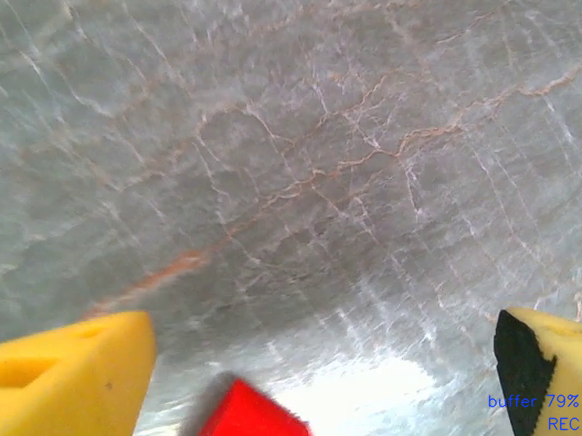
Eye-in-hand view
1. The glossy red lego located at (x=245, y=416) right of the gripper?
no
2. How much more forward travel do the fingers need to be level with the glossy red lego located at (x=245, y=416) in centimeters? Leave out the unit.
2.0
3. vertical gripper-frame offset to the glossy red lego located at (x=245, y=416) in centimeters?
down by 5.7
